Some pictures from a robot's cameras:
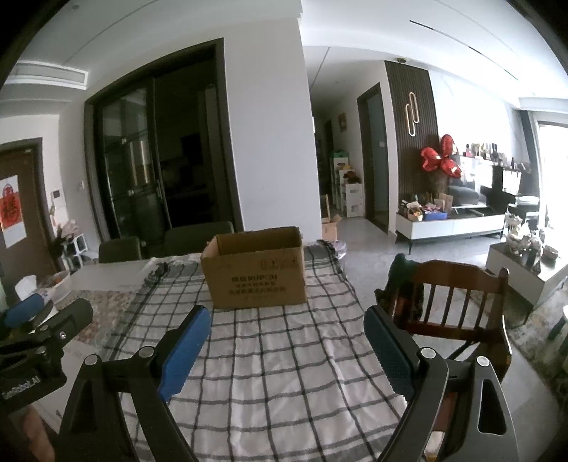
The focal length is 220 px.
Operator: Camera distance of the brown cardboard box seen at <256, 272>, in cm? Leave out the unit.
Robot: 47.5
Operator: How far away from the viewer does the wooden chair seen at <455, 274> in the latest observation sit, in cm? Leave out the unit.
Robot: 44.1
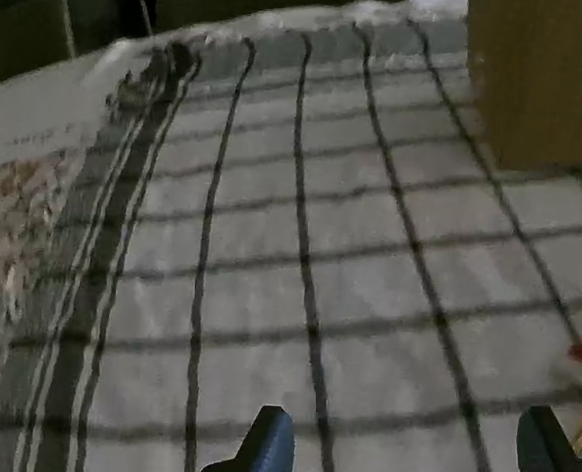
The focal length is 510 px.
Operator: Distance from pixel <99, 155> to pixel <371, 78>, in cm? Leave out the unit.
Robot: 24.7
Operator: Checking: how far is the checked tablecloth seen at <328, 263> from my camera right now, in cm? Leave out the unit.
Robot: 27.3
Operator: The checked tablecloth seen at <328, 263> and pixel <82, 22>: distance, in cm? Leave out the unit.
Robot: 166.7
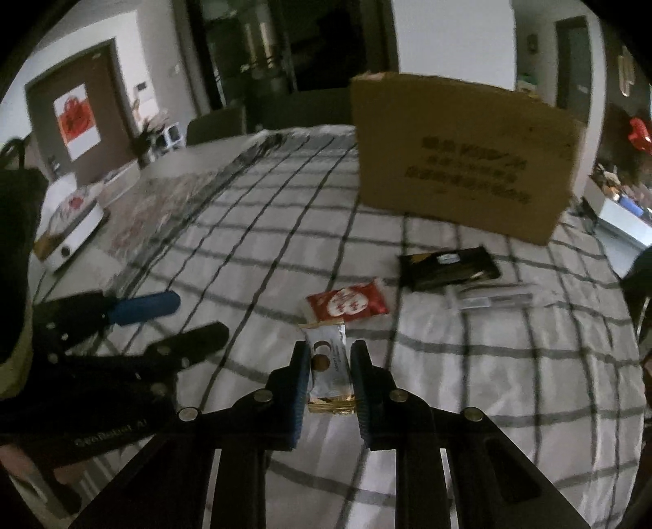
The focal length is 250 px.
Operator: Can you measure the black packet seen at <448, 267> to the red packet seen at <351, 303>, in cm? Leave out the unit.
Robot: 9.2
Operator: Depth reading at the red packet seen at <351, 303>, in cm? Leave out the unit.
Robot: 17.3
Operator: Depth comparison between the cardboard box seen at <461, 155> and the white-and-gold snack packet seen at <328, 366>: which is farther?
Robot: cardboard box
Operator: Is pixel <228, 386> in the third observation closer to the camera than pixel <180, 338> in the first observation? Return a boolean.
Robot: False
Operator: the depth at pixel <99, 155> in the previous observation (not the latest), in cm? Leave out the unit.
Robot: 42.9
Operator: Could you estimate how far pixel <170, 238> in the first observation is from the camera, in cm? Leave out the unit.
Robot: 94.6
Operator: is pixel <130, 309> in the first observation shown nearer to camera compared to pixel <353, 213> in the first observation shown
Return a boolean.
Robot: True
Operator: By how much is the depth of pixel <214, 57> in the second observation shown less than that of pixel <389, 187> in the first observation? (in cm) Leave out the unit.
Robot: 198.3
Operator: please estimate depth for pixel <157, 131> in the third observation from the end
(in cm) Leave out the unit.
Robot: 145.3
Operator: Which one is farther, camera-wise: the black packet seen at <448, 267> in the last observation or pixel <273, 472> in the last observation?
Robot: black packet seen at <448, 267> in the last observation
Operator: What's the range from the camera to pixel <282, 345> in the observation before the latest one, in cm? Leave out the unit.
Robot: 23.8
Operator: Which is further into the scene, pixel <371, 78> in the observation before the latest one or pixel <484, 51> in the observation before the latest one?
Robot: pixel <371, 78> in the observation before the latest one
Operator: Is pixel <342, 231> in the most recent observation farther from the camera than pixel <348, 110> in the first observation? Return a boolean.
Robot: False
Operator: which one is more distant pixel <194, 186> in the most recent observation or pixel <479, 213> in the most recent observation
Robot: pixel <194, 186> in the most recent observation
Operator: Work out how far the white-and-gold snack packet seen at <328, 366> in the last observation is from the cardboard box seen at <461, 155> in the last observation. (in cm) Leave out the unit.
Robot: 20.8
